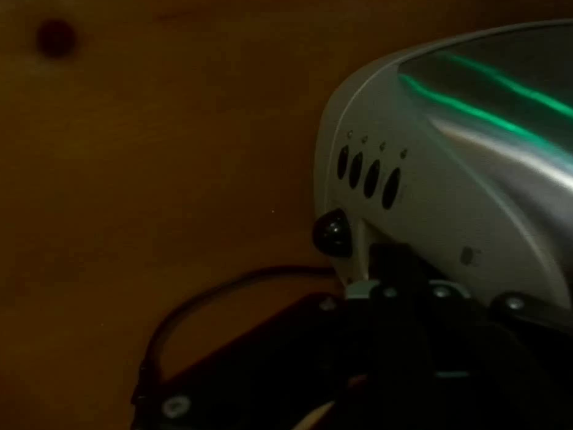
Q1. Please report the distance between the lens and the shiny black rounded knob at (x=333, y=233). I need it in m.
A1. Approx. 0.214 m.

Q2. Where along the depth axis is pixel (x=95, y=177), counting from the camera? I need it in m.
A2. Approx. 0.248 m.

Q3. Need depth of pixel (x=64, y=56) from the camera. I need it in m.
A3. Approx. 0.222 m.

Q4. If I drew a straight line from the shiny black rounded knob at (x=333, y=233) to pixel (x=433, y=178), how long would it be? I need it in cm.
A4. Approx. 6.7 cm.

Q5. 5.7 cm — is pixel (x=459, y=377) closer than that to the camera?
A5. No.

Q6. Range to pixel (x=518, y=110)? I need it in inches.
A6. Approx. 6.3 in.

